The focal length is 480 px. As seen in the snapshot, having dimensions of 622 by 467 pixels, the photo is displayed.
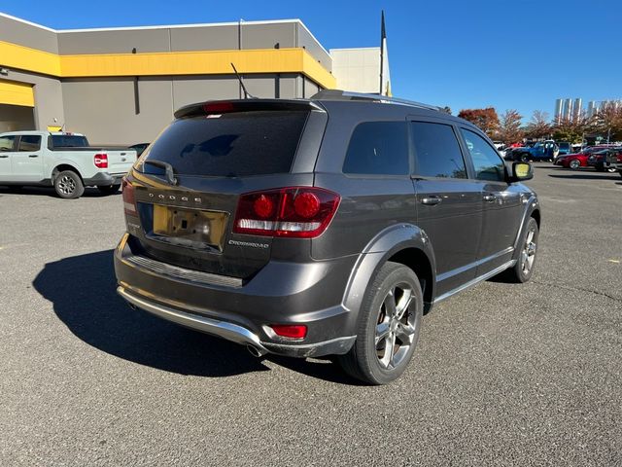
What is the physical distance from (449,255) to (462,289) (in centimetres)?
43

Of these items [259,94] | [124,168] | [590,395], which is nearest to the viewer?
[590,395]

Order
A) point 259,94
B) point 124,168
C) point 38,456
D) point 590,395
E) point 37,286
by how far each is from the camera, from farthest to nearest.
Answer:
point 259,94 > point 124,168 > point 37,286 > point 590,395 > point 38,456

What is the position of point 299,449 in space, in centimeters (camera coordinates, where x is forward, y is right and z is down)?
(243, -6, 110)

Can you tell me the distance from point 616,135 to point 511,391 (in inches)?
3372

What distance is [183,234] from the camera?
2873 mm

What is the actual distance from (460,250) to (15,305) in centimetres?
401

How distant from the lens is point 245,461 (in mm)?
2330

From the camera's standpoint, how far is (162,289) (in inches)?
113

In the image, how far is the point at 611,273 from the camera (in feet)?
18.9

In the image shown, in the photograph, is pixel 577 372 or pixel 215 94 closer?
pixel 577 372

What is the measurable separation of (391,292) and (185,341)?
5.53ft

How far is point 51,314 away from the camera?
417cm

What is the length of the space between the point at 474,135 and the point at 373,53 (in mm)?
34529

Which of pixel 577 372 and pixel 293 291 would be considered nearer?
pixel 293 291

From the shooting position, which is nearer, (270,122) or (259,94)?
(270,122)

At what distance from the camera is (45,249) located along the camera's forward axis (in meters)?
6.57

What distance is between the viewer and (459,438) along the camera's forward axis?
8.27 ft

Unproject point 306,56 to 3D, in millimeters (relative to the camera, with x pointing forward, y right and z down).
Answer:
(24344, -224, -9017)

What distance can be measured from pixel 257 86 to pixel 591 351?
23.3m

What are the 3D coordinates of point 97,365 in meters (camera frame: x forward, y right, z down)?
(3.28, -1.47, 0.91)

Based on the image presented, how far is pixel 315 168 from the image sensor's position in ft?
8.39

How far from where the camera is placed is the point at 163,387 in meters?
3.01
